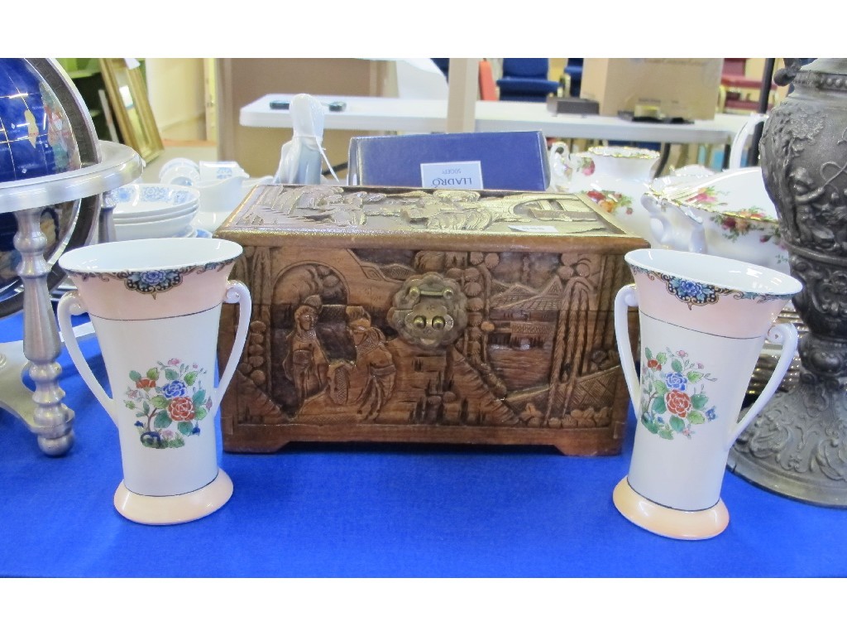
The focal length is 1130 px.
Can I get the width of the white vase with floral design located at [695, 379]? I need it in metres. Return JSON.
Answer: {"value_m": 0.117}
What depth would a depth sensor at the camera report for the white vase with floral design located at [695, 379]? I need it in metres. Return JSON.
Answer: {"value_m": 0.842}
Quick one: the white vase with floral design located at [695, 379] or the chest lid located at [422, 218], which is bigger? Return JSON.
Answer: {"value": "chest lid"}
